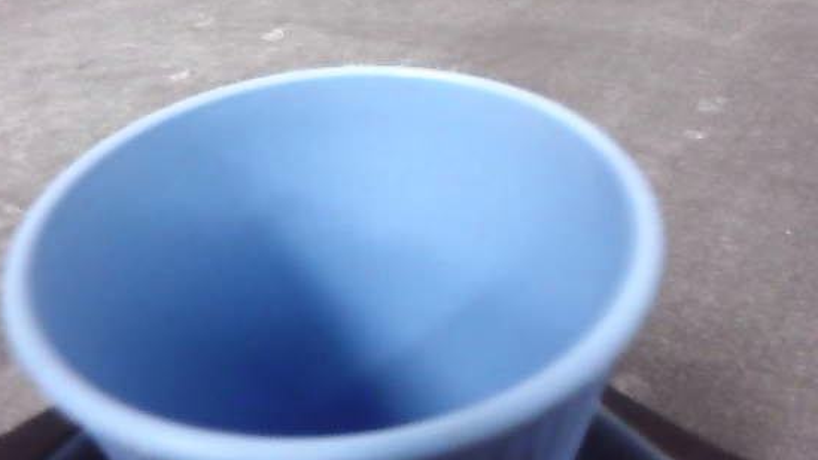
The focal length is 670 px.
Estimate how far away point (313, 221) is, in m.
0.13
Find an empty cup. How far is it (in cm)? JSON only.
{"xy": [341, 276], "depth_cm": 13.6}
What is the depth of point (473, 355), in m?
0.13
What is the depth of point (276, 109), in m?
0.12
